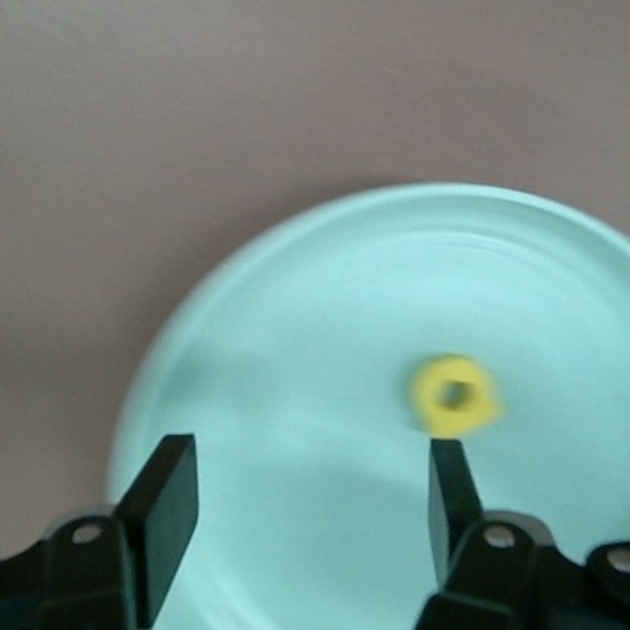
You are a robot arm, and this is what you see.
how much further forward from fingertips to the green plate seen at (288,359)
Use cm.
6.4
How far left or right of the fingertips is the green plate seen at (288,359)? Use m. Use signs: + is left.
0.013
